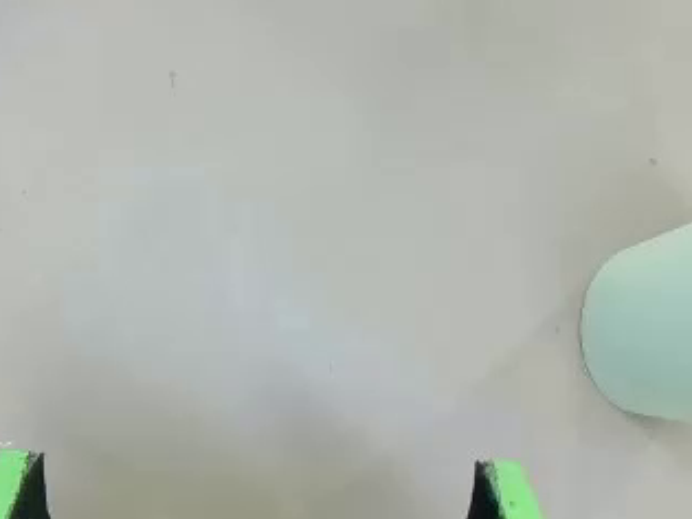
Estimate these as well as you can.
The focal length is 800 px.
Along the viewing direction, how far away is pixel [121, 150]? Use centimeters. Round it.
26 centimeters.
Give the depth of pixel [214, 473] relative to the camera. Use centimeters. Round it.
26 centimeters.
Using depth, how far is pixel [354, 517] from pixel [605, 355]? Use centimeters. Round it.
11 centimeters.
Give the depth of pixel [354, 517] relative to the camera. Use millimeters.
267 millimeters.
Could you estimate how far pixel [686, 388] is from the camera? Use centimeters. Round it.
24 centimeters.
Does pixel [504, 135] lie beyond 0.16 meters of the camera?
Yep.
